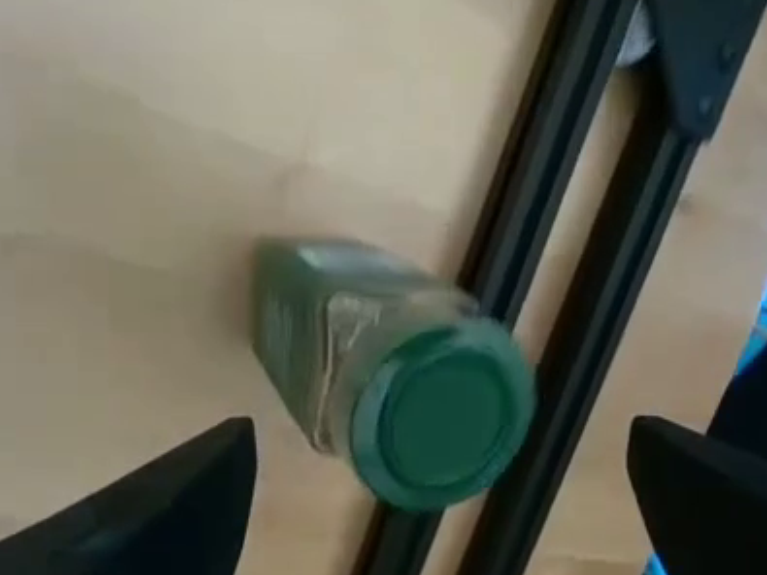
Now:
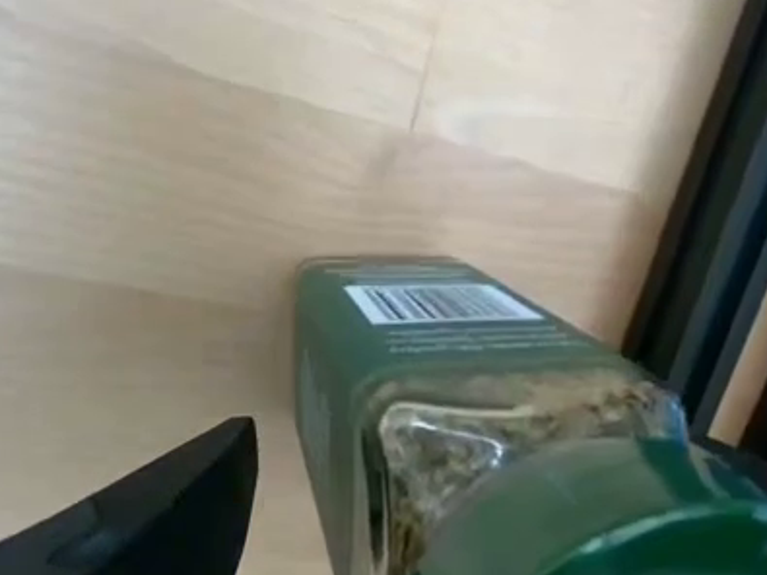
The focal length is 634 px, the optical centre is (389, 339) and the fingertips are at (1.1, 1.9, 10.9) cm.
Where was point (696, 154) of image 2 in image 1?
[488, 198]
